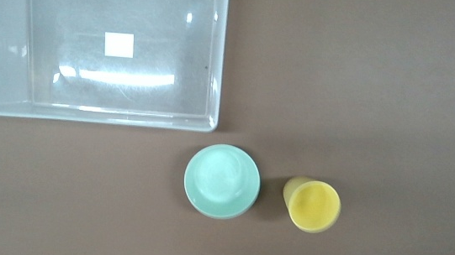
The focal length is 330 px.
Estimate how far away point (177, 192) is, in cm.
56.7
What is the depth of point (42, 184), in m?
0.561
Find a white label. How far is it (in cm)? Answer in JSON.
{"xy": [119, 44], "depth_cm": 51.6}
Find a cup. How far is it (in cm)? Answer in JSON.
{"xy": [313, 202], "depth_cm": 51.6}
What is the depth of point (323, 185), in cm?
49.4
